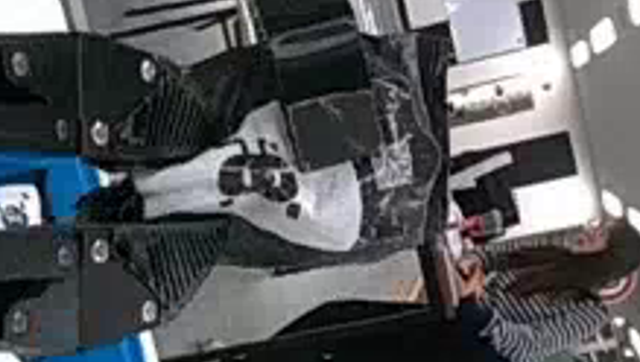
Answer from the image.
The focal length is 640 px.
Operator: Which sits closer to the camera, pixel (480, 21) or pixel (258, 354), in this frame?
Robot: Pixel (258, 354) is the nearer one.
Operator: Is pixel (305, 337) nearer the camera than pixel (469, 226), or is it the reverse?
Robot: The closer one is pixel (305, 337).
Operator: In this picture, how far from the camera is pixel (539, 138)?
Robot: Its depth is about 23.0 feet.
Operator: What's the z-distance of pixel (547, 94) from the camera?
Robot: Approximately 22.9 feet.
